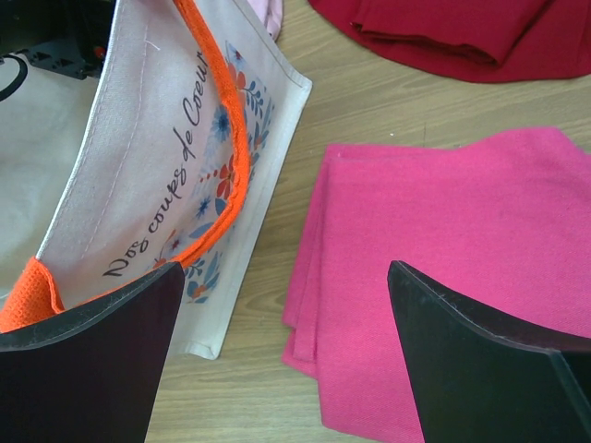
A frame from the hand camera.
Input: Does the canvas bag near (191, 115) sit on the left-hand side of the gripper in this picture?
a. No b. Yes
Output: b
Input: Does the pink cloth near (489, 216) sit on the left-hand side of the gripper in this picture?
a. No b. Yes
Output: a
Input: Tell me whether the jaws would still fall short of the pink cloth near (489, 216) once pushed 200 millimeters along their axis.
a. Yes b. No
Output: b
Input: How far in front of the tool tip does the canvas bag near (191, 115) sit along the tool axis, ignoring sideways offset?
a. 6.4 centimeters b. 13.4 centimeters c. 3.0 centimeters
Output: b
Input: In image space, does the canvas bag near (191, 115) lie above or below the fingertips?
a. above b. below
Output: a
